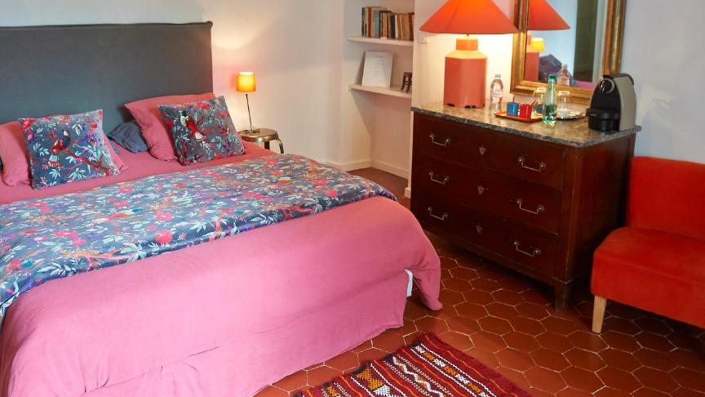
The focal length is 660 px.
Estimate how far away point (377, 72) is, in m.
5.551
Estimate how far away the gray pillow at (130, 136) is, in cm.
437.1
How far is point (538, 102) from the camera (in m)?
3.791
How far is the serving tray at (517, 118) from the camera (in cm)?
360.4
